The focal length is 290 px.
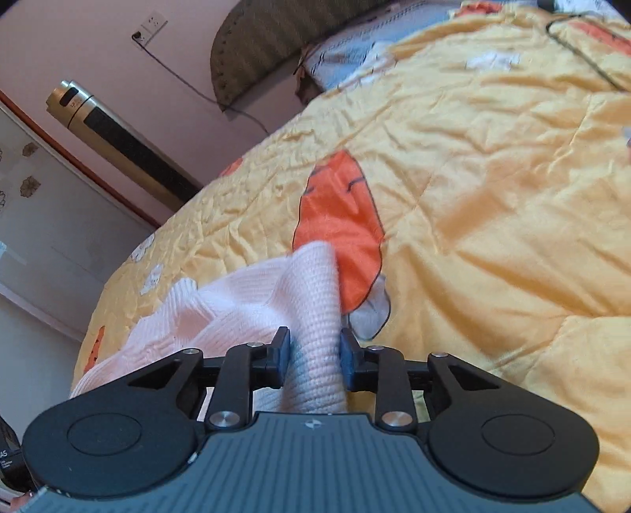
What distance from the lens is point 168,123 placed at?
1040 mm

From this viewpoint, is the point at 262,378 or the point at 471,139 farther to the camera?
the point at 471,139

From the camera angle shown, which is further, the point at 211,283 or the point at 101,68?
the point at 101,68

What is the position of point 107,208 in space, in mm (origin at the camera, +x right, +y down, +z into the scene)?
(-999, -276, 1169)

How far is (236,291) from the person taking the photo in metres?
0.238

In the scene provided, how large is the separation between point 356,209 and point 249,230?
0.130 metres

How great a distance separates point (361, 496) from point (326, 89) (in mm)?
689

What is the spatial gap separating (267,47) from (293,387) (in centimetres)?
115.1

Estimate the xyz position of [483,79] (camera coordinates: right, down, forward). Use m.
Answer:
(0.168, -0.180, 0.207)

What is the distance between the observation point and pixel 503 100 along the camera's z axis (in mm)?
178

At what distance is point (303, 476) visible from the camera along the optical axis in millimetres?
41

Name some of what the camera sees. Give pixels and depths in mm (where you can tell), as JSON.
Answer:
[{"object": "wall socket", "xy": [147, 28]}, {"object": "sweater", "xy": [311, 315], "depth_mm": 137}, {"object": "quilt", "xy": [473, 197], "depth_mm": 153}, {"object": "tall silver tower fan", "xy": [118, 138], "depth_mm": 653}, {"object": "black cord", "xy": [596, 68]}]

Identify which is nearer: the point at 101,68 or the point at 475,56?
the point at 475,56

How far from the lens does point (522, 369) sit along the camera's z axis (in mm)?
95

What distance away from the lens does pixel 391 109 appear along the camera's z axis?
0.899 feet

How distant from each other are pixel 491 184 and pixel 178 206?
0.885 meters

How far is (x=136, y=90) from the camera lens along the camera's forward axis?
2.949 feet

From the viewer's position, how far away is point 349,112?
12.80 inches
